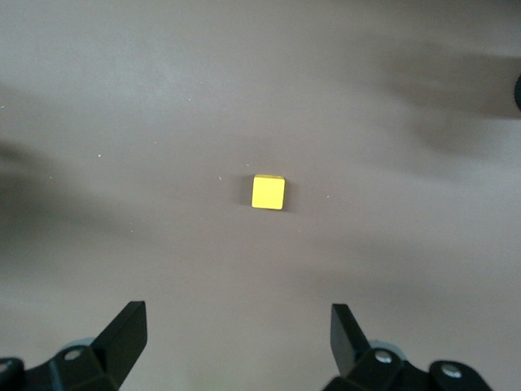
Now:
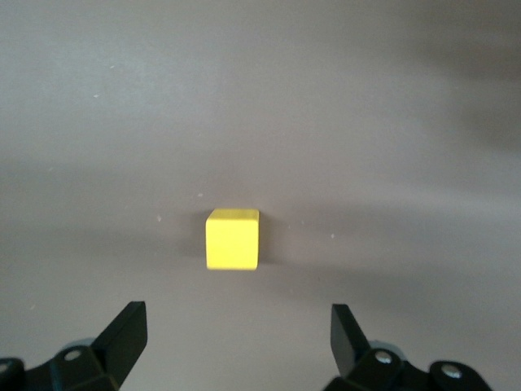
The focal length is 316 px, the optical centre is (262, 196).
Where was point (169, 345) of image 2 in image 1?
[218, 263]
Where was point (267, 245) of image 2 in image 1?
[287, 200]
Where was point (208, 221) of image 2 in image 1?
[255, 177]
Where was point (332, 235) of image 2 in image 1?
[328, 196]
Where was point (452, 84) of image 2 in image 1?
[405, 108]
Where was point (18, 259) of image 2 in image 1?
[127, 199]
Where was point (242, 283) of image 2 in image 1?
[269, 223]
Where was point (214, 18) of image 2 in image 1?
[266, 59]
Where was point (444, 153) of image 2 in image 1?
[400, 149]
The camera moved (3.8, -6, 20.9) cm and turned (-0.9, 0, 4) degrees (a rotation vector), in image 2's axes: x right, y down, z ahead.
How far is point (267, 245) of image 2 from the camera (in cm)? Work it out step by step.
Match in image 1: (287, 200)
Lens distortion: small
Without the rotation = (287, 200) rotated by (0.9, 0, -4) degrees = (287, 193)
Disparity in y = 193 - 245 = -52 px
Pixels from centre = 193 - 196 = -3 px
Depth = (focal length · move down - pixels from centre · move ahead) / disparity = (316 · (-6) - (-3) · 20.9) / (-52) = (-1896 - (-62.7)) / (-52) = -1833.3 / (-52) = 35.3 cm
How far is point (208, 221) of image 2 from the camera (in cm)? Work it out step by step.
Match in image 1: (255, 177)
Lens distortion: small
Without the rotation = (255, 177) rotated by (0.9, 0, -4) degrees = (254, 173)
Disparity in y = 173 - 221 = -48 px
Pixels from centre = 173 - 196 = -23 px
Depth = (focal length · move down - pixels from centre · move ahead) / disparity = (316 · (-6) - (-23) · 20.9) / (-48) = (-1896 - (-480.7)) / (-48) = -1415.3 / (-48) = 29.5 cm
